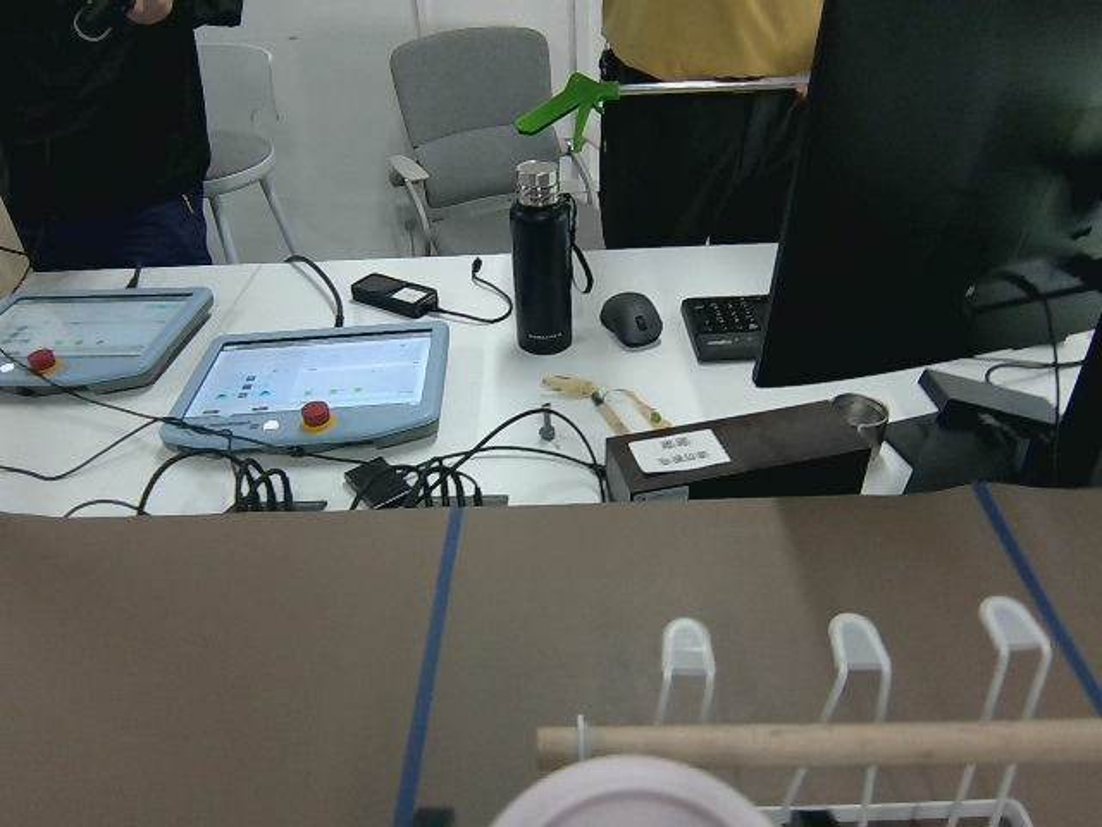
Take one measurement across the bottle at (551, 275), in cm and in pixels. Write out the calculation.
Physical size ≈ 22.8 cm
Endpoints: (545, 163), (556, 352)
Size in the image = √((556 − 545)² + (352 − 163)²) = 189 px
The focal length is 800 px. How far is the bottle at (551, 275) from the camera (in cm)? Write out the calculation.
Depth = focal length × physical size ÷ size in the image = 800 × 22.8 ÷ 189 = 96.5 cm
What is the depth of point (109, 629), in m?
0.531
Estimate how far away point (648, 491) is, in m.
0.682
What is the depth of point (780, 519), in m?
0.593
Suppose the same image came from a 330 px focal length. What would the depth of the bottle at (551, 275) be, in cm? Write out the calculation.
Depth = focal length × physical size ÷ size in the image = 330 × 22.8 ÷ 189 = 39.8 cm
